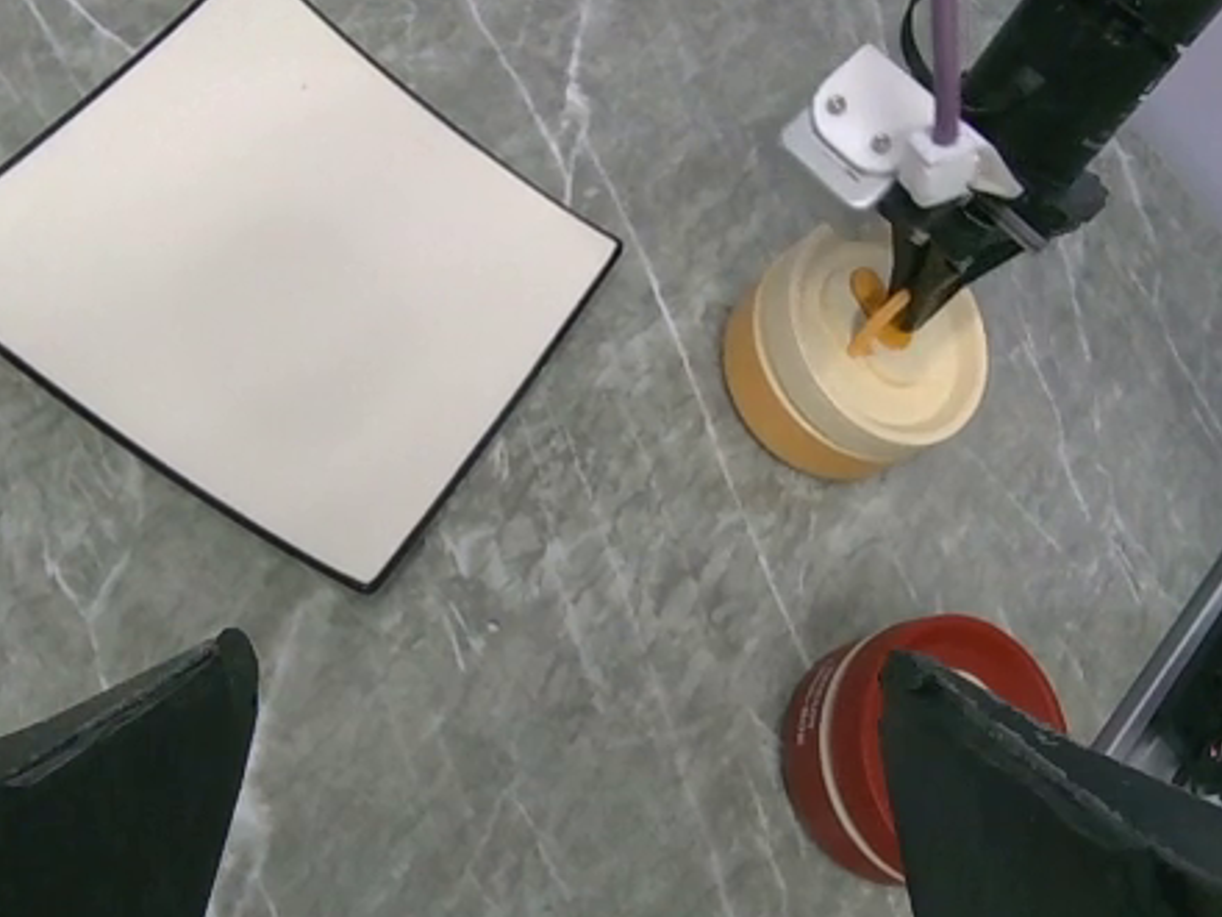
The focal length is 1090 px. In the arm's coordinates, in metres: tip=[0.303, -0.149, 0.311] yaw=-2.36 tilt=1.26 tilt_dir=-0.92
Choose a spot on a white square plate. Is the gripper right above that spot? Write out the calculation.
White square plate: pixel (251, 257)
Going straight down, the gripper lands at: (307, 836)
Error right in the image ≈ -0.049 m
Error up in the image ≈ 0.232 m
Image right, in the arm's axes = (cos(yaw), sin(yaw)) = (cos(-2.36), sin(-2.36)) = (-0.710, -0.704)
Image up, in the arm's axes = (-sin(yaw), cos(yaw)) = (0.704, -0.710)
Move = error right × image right + error up × image up = -0.049 × (-0.710, -0.704) + 0.232 × (0.704, -0.710) = (0.198, -0.130) m
Target = tip + move = (0.303, -0.149) + (0.198, -0.130) = (0.501, -0.279) m
Length of the move = √(0.198² + (-0.130)²) = 0.237 m
Lined up (within 0.02 m)? 0.237 ≥ 0.02, so no
